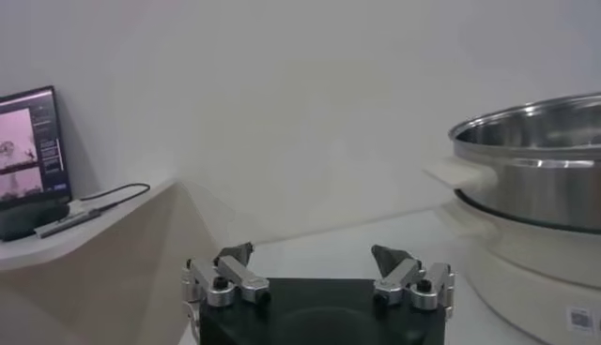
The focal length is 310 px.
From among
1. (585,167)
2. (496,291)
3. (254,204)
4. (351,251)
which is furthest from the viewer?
(254,204)

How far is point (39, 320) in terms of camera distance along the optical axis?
2.712 feet

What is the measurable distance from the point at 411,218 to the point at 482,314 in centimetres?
28.3

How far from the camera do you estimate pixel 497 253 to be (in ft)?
1.13

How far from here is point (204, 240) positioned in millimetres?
730

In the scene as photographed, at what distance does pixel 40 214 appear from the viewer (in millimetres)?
477

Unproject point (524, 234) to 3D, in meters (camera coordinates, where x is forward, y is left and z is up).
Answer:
(0.302, -0.221, -0.056)

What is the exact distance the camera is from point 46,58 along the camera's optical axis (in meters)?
0.66

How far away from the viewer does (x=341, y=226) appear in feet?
2.27

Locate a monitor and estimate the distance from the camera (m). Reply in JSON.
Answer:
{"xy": [28, 155], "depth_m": 0.673}

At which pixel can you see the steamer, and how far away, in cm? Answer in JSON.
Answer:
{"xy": [535, 168], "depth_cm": 27.5}

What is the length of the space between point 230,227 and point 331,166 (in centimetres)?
27.1

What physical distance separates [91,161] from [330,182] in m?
0.55

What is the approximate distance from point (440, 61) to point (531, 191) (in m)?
0.42

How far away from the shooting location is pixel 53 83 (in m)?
0.67

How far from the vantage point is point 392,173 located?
66.6 centimetres

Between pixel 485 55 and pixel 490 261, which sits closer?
pixel 490 261

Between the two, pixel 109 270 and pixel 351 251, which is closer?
pixel 351 251

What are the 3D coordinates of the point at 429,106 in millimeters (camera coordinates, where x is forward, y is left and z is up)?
(635, -265, 146)
